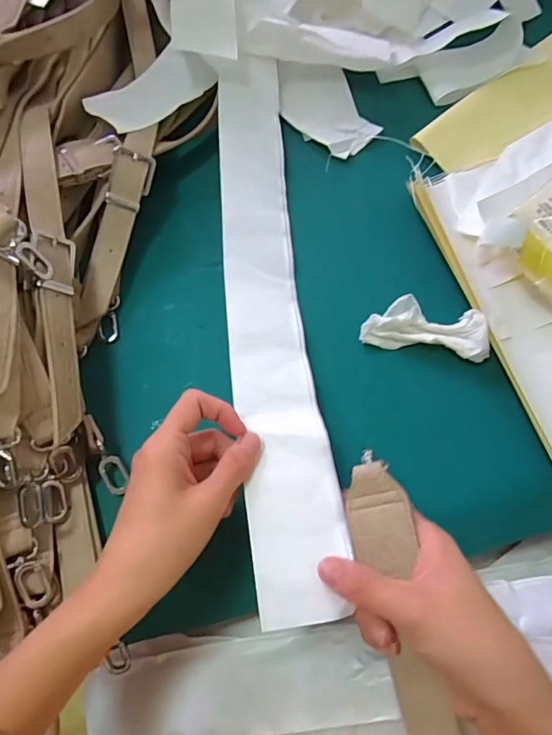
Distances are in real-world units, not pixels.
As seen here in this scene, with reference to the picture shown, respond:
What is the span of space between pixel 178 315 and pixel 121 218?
9.6 cm

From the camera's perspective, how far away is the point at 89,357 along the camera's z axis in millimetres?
378

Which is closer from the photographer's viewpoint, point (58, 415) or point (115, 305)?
point (58, 415)

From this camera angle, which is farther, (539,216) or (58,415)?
(539,216)

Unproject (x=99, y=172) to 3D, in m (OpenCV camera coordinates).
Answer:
(-0.151, -0.166, 0.393)

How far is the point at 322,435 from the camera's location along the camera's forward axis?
0.316m

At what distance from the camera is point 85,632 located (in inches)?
9.41

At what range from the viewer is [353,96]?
0.471 meters

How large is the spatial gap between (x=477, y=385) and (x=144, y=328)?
27.6 cm

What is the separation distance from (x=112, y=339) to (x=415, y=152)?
0.327 metres

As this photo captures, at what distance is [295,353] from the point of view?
35.6 cm

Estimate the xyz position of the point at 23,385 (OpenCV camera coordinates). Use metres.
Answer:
(-0.162, 0.011, 0.295)

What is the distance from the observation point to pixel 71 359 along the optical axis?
326mm

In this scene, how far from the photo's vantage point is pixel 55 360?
12.31 inches

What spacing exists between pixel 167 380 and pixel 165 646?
0.660 ft

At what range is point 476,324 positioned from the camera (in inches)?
13.94

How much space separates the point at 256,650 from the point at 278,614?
0.073m

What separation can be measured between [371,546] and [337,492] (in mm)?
38

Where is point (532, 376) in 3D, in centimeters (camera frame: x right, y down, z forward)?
(19.3, 0.7, 34.7)

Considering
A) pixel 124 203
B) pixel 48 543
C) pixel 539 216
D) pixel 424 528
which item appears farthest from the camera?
pixel 124 203

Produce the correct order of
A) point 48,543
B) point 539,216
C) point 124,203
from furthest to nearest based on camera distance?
point 124,203 > point 539,216 > point 48,543

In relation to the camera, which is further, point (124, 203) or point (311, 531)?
point (124, 203)

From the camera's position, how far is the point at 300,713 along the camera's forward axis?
287mm
